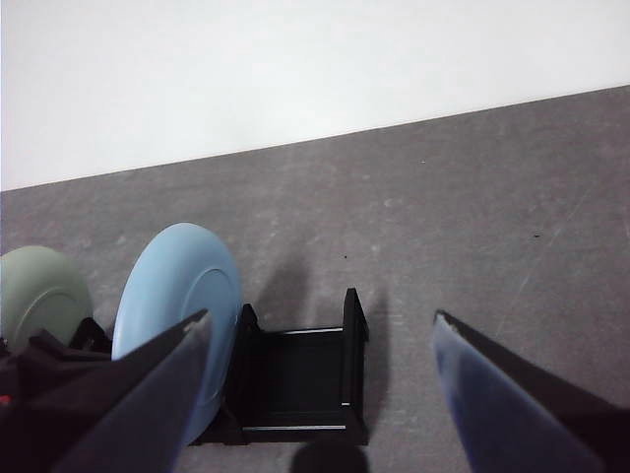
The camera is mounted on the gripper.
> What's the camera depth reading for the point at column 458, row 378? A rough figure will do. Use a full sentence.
The depth of the point at column 458, row 378 is 112 mm.
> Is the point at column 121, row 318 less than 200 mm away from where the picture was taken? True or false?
false
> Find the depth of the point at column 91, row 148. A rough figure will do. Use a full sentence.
The distance between the lens and the point at column 91, row 148 is 840 mm.
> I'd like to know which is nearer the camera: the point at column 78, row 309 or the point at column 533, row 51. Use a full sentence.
The nearer to the camera, of the point at column 78, row 309 and the point at column 533, row 51, is the point at column 78, row 309.
